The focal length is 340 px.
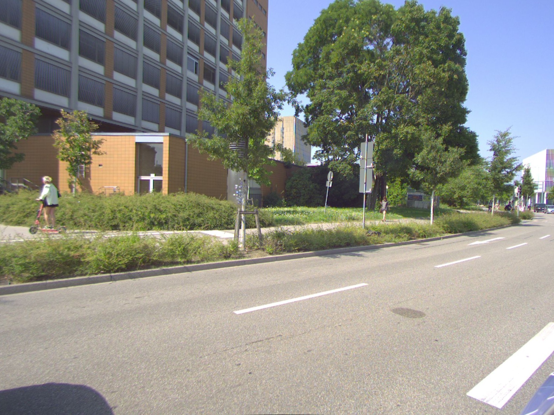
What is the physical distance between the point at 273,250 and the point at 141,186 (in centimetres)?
1640

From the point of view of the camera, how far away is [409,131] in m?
23.6

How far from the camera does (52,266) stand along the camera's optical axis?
6.51m

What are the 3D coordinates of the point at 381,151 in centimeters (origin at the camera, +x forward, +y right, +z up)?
(2575, 792, 410)

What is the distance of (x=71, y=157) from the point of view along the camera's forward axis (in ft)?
53.5

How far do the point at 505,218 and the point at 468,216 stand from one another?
566cm

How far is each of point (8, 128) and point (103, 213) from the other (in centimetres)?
1092

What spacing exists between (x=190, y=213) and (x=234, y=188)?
2.62 meters

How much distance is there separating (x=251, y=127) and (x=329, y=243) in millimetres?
4519

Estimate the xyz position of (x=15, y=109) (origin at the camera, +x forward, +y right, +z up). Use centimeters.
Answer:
(1966, -1471, 531)

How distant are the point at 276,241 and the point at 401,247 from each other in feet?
16.2

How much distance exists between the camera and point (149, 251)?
7.48 meters

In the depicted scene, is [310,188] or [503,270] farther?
[310,188]

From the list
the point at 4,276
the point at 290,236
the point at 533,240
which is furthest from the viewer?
the point at 533,240

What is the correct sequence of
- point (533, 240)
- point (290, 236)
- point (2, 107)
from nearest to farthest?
point (290, 236), point (533, 240), point (2, 107)

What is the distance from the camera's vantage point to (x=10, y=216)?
47.7ft

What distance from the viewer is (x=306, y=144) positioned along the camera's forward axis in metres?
36.9

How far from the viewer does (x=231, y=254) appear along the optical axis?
8.96 metres

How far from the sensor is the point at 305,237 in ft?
33.5

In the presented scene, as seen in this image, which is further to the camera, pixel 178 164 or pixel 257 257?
pixel 178 164

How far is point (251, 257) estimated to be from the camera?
338 inches

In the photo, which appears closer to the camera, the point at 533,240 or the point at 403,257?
the point at 403,257

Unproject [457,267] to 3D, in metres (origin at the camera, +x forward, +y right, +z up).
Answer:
(8.28, 4.40, -1.40)
